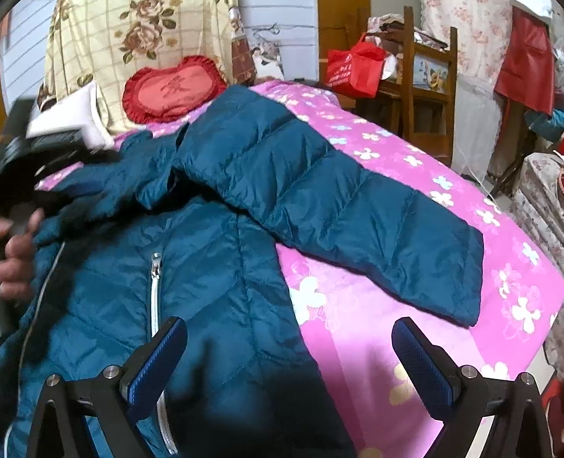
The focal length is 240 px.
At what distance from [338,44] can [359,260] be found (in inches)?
53.29

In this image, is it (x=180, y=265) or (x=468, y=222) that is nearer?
(x=180, y=265)

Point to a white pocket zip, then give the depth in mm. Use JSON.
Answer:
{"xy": [155, 285], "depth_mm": 178}

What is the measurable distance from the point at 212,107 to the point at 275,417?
1.145 ft

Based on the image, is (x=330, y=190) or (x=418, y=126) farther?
(x=418, y=126)

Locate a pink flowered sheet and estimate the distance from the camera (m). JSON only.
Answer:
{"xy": [363, 344], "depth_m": 0.153}

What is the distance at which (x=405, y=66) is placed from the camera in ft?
2.56

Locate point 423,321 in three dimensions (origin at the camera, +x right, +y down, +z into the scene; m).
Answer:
(0.112, 0.071, 0.159)

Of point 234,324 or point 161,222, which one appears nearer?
point 234,324

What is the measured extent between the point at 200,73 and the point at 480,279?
1149 millimetres

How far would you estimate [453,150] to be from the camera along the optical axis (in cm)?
103.6

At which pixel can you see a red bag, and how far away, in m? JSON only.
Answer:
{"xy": [355, 68], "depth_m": 0.891}

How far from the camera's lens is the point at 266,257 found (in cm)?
19.1

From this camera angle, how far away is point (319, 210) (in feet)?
0.72

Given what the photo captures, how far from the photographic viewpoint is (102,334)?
0.459ft

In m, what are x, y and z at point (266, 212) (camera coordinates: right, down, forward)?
(-0.014, -0.015, 0.220)

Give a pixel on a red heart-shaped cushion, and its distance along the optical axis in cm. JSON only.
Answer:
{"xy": [173, 87], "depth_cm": 82.2}

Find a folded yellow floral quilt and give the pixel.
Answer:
[125, 28]

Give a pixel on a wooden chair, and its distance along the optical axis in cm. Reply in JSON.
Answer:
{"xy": [408, 74], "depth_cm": 79.3}

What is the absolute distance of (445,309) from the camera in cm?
15.0

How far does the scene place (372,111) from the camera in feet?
3.38

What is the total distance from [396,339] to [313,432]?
70 mm

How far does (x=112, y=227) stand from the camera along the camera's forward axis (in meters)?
0.24
